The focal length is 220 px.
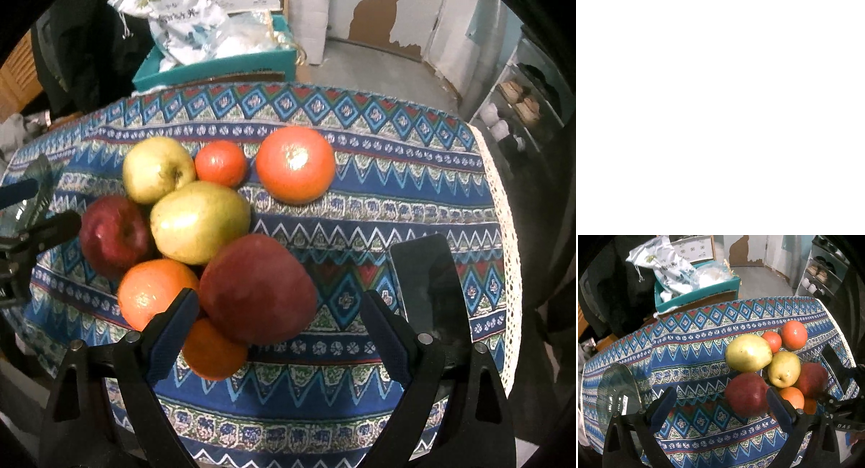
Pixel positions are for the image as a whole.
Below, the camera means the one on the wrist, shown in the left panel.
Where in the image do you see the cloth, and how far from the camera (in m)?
(395,186), 0.206 m

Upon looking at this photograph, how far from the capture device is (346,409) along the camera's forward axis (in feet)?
0.421

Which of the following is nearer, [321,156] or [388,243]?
[321,156]

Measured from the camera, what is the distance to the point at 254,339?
12.0 centimetres

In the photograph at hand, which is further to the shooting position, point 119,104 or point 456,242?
point 119,104

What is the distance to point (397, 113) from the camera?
0.712 feet

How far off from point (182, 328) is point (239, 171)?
13.7 cm

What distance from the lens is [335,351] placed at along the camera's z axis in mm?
154

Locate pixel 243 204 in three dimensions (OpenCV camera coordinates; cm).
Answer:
(-2.6, -2.2, 16.4)

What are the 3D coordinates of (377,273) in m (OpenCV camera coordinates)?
(0.087, 0.035, 0.179)

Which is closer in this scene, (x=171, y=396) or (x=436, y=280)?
(x=171, y=396)

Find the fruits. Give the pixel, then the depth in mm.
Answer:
(202,230), 137 mm

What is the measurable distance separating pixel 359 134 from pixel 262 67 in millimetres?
276

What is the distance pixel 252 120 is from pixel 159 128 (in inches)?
4.62

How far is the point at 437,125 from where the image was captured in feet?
0.703

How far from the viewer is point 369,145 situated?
218 millimetres

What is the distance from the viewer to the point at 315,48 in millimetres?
765

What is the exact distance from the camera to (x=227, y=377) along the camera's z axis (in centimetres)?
12.3

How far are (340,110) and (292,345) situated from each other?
0.244 meters
